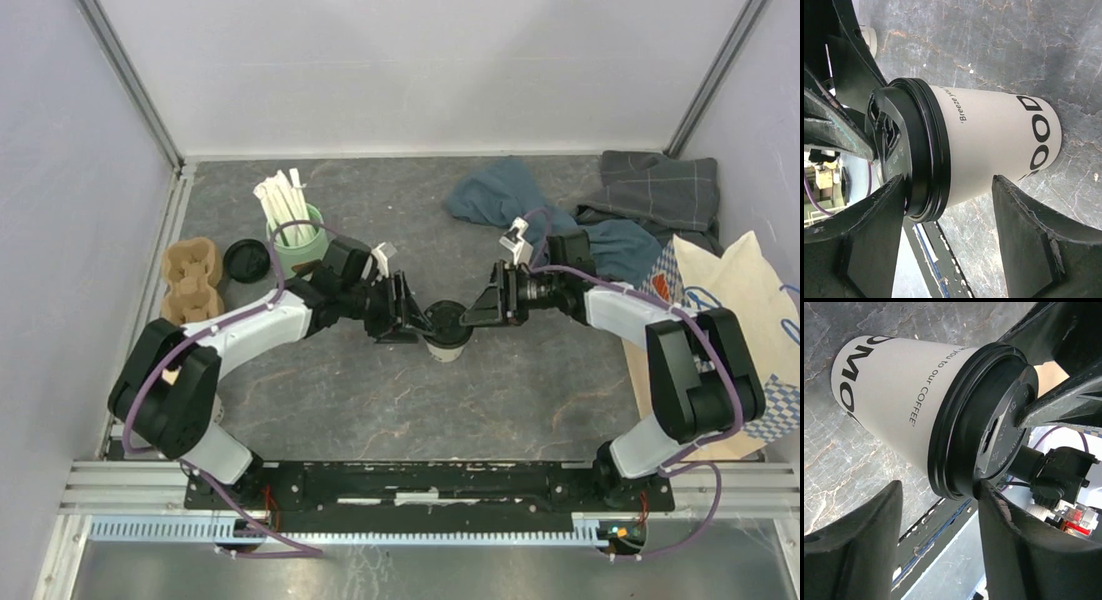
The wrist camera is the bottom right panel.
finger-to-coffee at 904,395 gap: 5.2 cm
